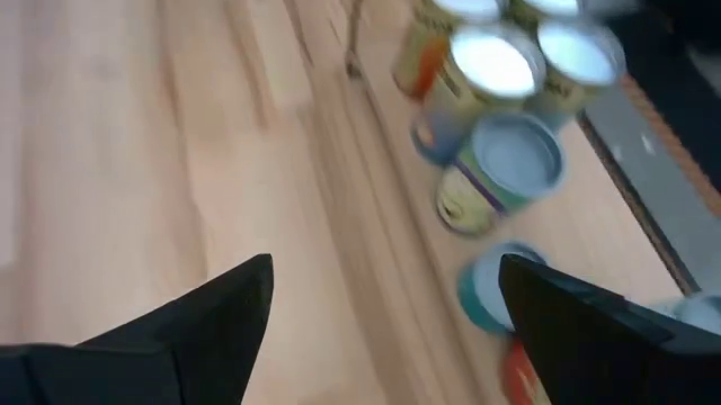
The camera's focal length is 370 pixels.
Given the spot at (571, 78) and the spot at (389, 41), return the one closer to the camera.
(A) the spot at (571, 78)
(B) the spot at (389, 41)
(A) the spot at (571, 78)
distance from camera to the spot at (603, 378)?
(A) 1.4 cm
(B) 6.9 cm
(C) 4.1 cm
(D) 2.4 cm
(B) 6.9 cm
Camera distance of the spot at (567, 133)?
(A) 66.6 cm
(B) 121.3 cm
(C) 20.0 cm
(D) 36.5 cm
(D) 36.5 cm
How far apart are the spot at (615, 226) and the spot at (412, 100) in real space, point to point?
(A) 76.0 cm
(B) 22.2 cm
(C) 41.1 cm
(B) 22.2 cm
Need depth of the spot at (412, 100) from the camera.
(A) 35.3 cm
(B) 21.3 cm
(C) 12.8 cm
(A) 35.3 cm
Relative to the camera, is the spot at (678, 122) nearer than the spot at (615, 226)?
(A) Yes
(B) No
(B) No
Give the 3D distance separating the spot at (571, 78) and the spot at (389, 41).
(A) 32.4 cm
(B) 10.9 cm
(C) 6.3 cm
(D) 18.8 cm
(D) 18.8 cm
